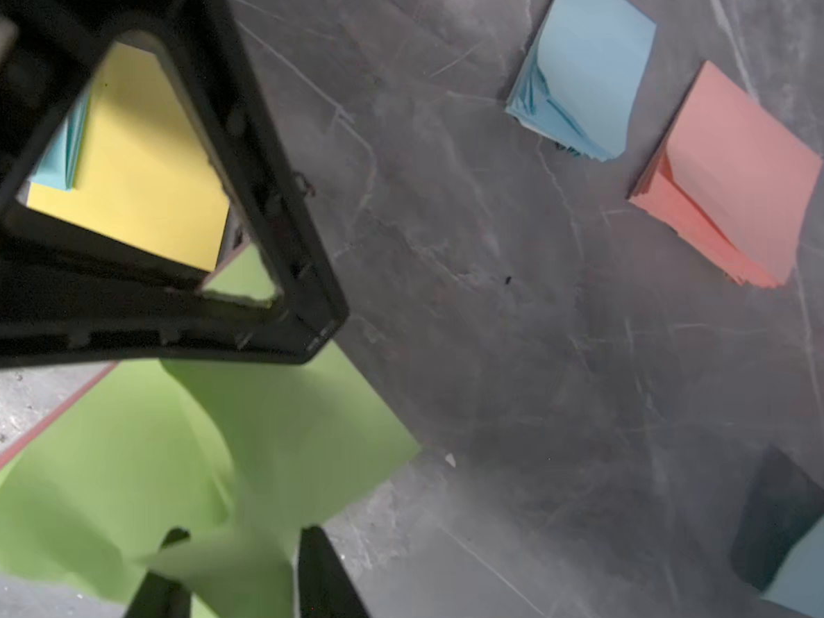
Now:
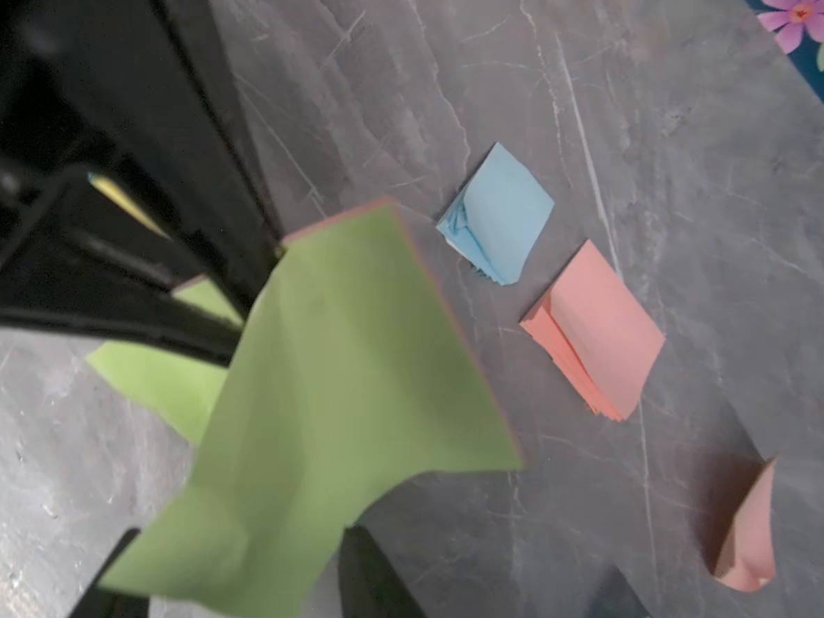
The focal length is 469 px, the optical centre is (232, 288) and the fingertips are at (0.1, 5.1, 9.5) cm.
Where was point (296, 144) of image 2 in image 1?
[305, 56]
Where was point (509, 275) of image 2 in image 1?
[613, 145]
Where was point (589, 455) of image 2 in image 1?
[734, 333]
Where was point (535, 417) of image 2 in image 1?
[663, 309]
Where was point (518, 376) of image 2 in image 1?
[636, 266]
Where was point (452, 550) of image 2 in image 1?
[583, 483]
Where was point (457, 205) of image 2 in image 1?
[529, 73]
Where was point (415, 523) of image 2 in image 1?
[535, 466]
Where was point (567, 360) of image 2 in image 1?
[696, 228]
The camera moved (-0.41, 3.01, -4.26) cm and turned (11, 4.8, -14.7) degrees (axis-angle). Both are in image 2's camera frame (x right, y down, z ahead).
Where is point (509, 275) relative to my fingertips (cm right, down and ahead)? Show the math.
In image 1: (613, 145)
Lens distortion: small, but non-square pixels can throw off triangulation
Estimated depth ≈ 26.2 cm
Right of the camera = (x - centre x) × depth / focal length = (509 - 232) × 26.2 / 469 = 15.5 cm
Down from the camera = (y - centre y) × depth / focal length = (275 - 288) × 26.2 / 469 = -0.7 cm
From the fingertips = (right, down, depth) - fingertips = (15.5, -0.7, 26.2) - (0.1, 5.1, 9.5) = (15.4, -5.8, 16.7) cm
Between the fingers? no
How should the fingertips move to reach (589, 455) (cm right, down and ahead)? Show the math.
In image 1: (734, 333)
Lens distortion: small, but non-square pixels can throw off triangulation
Estimated depth ≈ 26.7 cm
Right of the camera ≈ 20.3 cm
Down from the camera ≈ 8.9 cm
From the fingertips = (right, down, depth) - fingertips = (20.3, 8.9, 26.7) - (0.1, 5.1, 9.5) = (20.2, 3.8, 17.2) cm
Between the fingers? no
